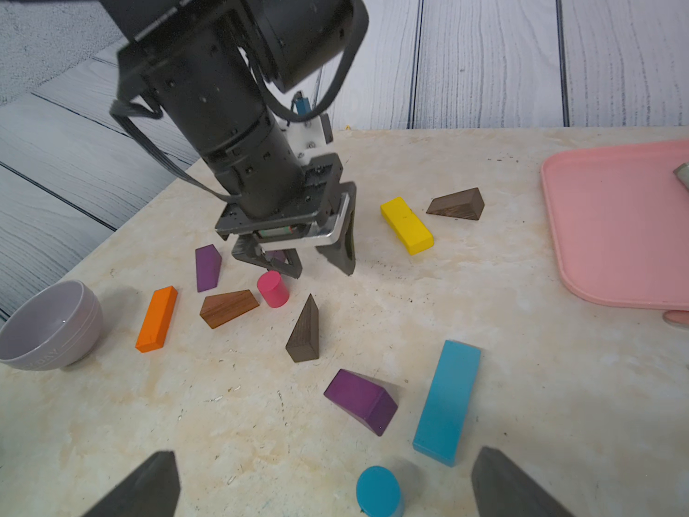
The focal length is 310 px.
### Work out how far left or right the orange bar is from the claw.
Best guess: 8.5in left.

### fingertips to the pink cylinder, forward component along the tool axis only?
That'd be 9.9in.

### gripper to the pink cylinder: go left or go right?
Left, judging by the image.

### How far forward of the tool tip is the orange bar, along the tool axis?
Roughly 9.9in ahead of the tips.

